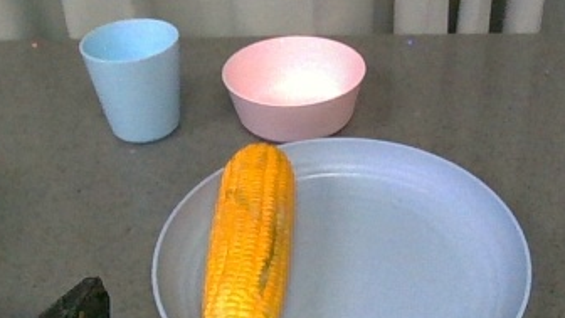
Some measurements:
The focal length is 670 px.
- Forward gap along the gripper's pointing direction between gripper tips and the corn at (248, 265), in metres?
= 0.207
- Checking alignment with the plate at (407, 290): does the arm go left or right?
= right
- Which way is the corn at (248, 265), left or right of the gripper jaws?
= left
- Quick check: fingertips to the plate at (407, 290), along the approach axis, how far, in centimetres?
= 22.9
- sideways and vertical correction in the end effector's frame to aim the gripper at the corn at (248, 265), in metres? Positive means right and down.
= -0.052, 0.171
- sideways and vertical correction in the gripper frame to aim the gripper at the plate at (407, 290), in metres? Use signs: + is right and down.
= 0.039, 0.209
